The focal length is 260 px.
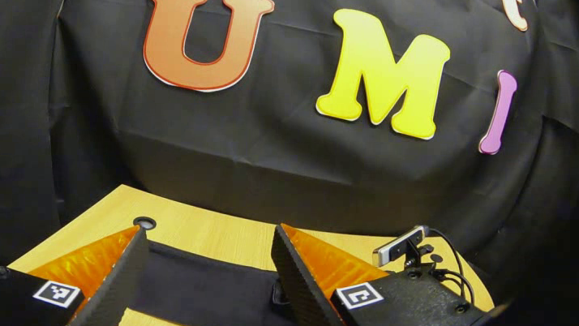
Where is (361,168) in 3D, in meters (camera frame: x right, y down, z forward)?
(0.174, 0.018, 0.610)

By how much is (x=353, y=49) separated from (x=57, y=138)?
810 mm

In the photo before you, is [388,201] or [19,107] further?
[388,201]

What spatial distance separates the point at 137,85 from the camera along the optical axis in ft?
1.621

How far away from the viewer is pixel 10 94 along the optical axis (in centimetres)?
30.7

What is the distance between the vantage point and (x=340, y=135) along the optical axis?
574 mm

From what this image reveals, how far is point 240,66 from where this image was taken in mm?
510

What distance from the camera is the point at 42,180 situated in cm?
47.5

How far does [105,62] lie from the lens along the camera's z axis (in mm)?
457

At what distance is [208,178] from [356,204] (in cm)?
37.9

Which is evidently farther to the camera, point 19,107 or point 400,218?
point 400,218

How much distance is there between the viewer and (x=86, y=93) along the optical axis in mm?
480

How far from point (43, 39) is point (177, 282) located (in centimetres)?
70.9

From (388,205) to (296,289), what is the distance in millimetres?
621

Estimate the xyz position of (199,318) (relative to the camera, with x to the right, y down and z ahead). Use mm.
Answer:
(-111, 276, 315)

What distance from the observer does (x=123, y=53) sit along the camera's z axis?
46.2 cm

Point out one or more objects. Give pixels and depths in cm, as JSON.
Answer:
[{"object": "jeans", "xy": [204, 298], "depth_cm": 36.1}]
